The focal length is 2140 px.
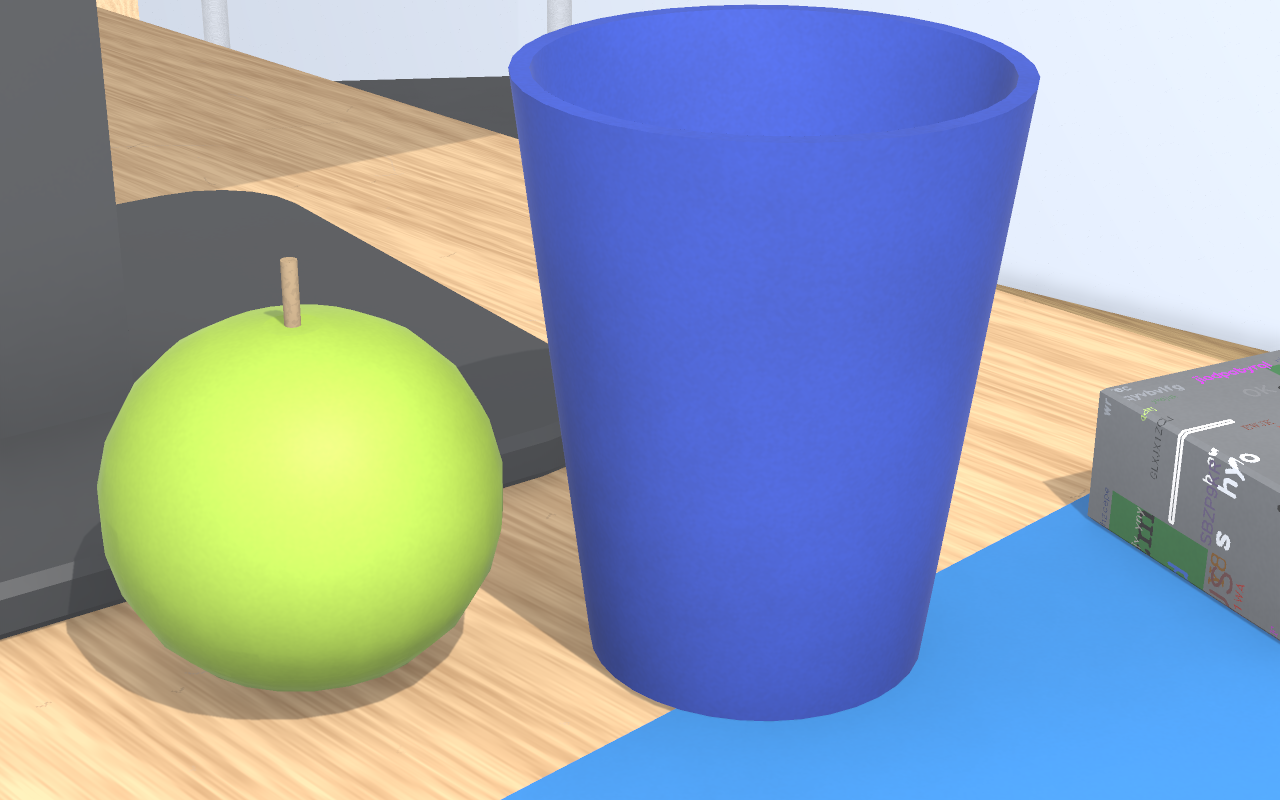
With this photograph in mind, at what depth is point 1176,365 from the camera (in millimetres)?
449

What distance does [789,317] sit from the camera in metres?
0.28

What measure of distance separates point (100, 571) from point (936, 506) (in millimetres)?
135

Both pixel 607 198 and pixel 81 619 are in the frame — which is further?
pixel 81 619

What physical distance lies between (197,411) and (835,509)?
0.09m

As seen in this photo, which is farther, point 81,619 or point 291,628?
point 81,619

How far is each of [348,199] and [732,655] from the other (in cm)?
26.4

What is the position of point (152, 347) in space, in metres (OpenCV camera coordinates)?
(-0.098, -0.011, 0.429)

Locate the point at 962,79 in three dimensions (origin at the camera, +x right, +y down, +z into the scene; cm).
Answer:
(4.9, -4.8, 32.4)

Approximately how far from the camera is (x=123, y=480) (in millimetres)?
307

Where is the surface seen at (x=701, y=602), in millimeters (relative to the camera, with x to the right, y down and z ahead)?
(9, 29, 311)

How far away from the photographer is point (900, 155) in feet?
0.91

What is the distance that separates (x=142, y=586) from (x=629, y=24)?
4.44 inches

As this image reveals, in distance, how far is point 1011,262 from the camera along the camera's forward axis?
3.11 metres

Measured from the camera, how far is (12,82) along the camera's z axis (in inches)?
14.48

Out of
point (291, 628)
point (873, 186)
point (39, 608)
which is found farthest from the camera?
point (39, 608)

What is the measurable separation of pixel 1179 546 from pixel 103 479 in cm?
17.6

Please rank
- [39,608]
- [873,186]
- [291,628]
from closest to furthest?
[873,186] → [291,628] → [39,608]

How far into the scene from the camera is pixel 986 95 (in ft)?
1.04

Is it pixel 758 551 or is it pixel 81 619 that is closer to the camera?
pixel 758 551

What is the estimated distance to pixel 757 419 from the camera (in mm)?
293

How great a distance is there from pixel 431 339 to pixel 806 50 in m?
0.12

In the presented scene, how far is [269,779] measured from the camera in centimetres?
30.7
